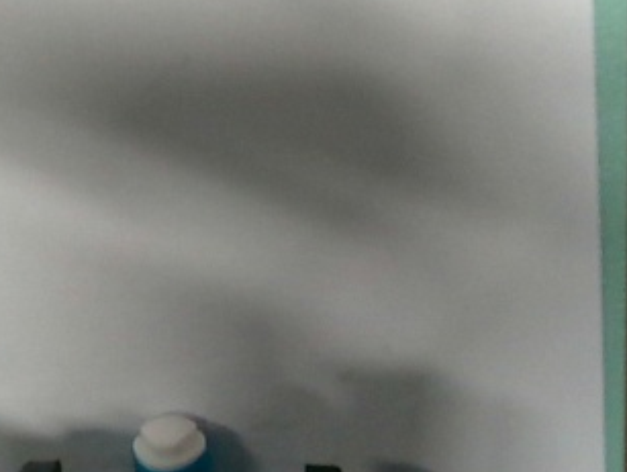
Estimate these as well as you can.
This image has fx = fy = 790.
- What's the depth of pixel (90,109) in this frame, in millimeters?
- It's about 150 millimeters away.
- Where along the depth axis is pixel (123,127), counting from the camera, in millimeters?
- Its depth is about 151 millimeters.
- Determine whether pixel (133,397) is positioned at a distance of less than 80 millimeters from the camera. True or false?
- False.
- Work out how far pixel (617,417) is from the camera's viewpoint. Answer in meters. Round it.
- Roughly 0.17 meters.
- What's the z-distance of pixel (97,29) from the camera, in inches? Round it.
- Pixel (97,29) sits about 6 inches away.
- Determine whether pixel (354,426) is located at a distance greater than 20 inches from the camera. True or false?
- False.
